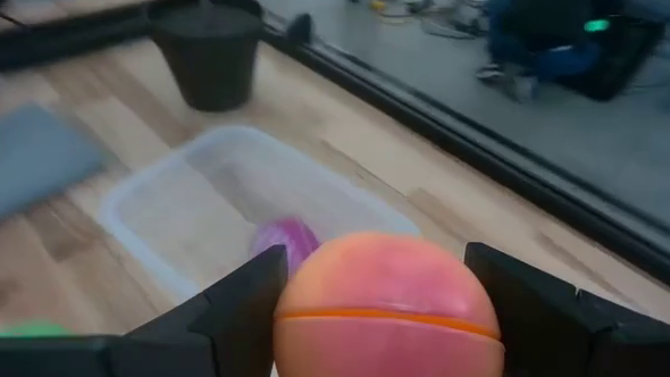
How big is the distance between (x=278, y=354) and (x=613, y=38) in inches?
115.42

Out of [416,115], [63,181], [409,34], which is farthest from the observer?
[409,34]

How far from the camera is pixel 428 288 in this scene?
0.074 metres

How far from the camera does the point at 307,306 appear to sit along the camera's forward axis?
7.6cm

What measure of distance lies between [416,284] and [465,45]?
10.065ft

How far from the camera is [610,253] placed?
13.75 inches

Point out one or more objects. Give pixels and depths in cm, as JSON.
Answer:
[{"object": "peach fruit", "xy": [390, 306], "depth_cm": 7.1}]

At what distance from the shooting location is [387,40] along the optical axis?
8.805ft

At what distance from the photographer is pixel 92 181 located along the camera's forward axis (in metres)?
0.339

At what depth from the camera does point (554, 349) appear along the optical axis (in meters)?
0.066

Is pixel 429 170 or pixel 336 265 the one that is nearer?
pixel 336 265

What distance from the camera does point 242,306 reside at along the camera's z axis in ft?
0.235

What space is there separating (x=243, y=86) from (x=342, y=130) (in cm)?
12.2

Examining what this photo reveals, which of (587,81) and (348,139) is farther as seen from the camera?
(587,81)

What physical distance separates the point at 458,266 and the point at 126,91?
0.466m

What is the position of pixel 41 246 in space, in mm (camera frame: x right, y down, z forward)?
(-229, 46, 289)

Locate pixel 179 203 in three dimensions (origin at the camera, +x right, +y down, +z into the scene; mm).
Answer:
(-139, 14, 335)

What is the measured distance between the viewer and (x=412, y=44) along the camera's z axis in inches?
105.20
